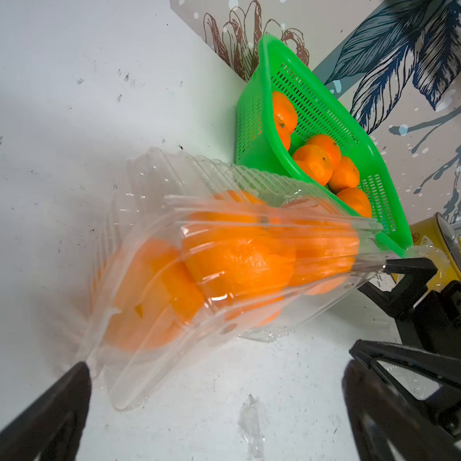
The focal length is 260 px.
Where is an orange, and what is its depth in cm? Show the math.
Pixel: (309, 154)
Endpoints: (300, 147), (330, 177)
Apparent size = sqrt((330 - 300)^2 + (177 - 147)^2) = 42 px
True size: about 6.9 cm
Distance from the camera = focal length * true size / apparent size = 260 * 6.9 / 42 = 42.7 cm
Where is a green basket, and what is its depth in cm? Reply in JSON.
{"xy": [281, 74], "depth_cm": 44.2}
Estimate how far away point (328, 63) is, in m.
0.506
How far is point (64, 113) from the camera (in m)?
0.241
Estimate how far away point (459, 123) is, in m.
0.561
